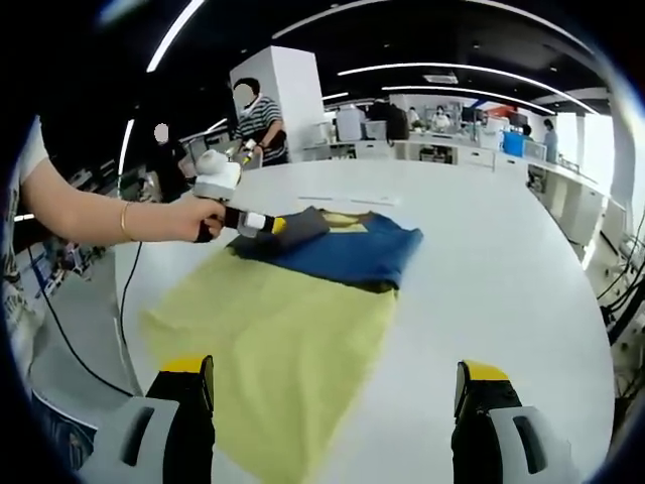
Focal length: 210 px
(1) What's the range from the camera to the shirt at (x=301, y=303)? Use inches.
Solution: approximately 9.7 in
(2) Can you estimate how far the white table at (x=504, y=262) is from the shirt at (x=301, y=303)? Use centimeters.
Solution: approximately 28.7 cm
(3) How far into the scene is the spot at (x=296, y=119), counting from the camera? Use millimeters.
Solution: approximately 2569 mm
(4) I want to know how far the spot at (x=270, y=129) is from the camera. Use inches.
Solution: approximately 56.7 in
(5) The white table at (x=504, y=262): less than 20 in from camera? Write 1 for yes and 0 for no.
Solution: 1
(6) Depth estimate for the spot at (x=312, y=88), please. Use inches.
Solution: approximately 105.8 in
